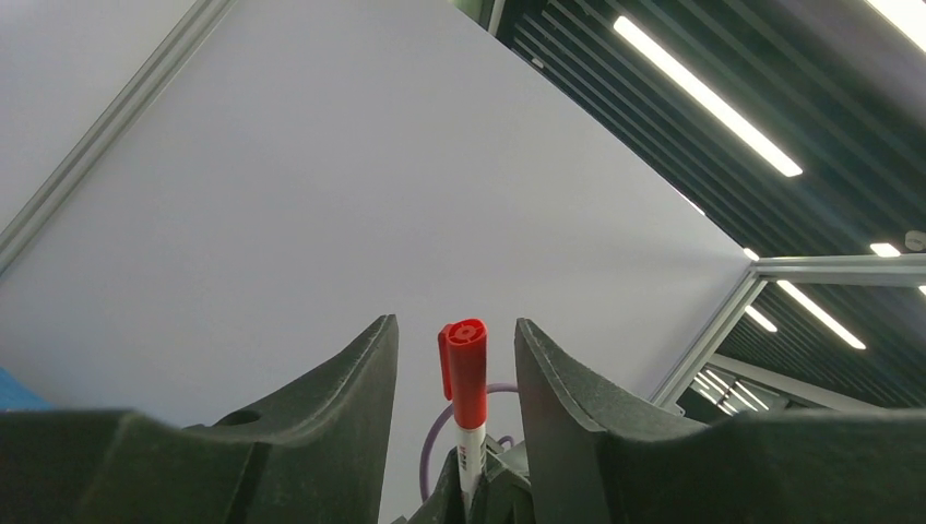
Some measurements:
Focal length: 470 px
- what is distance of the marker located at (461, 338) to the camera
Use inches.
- 5.3 inches
